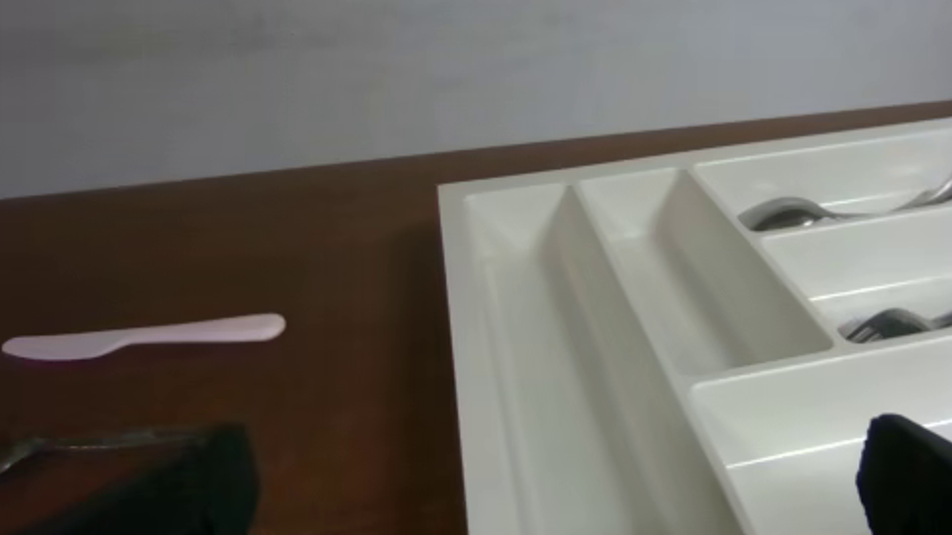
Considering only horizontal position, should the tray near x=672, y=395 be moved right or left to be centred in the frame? left
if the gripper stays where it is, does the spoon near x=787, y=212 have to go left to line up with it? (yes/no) yes
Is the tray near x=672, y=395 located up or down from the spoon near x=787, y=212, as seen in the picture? down
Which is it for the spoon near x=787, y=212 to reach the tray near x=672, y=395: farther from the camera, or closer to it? closer
